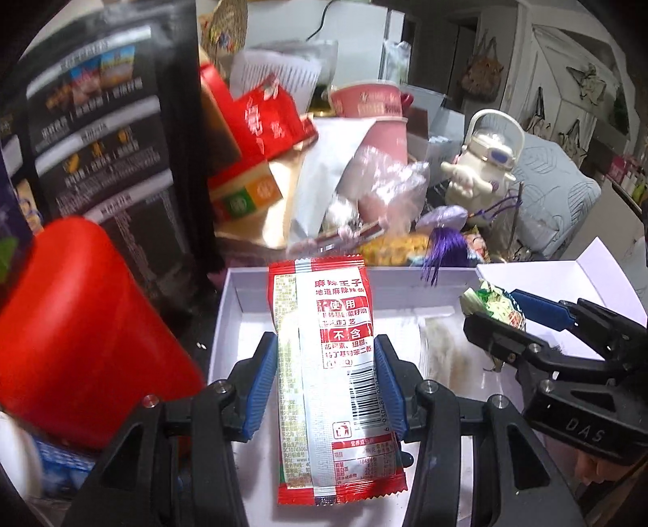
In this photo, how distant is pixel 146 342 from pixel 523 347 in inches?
6.86

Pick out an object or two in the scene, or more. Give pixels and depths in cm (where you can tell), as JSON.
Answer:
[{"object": "glossy red plastic tub", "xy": [81, 324]}, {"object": "green sachet", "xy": [494, 304], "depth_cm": 12.1}, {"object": "white box", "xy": [227, 308], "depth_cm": 16.6}]

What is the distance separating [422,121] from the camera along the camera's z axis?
306 millimetres

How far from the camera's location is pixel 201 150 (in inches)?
5.25

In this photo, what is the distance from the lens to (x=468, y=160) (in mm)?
299

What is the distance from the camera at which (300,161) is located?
229mm

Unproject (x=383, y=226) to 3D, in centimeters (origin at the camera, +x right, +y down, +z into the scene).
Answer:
(4.6, -3.7, 18.5)

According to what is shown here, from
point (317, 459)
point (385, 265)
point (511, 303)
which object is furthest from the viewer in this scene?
point (385, 265)

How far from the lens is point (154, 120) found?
0.098 meters

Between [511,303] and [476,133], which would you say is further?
[476,133]

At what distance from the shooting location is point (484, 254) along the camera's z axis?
10.18 inches

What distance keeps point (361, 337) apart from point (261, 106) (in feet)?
0.935

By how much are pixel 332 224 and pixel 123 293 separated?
6.37 inches

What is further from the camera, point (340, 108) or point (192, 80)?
point (340, 108)

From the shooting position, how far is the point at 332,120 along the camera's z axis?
0.231 m

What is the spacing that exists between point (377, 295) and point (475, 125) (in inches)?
12.36

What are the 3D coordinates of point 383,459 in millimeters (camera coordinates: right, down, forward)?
(27, 82, 85)

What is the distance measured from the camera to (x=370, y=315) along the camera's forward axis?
0.411 feet
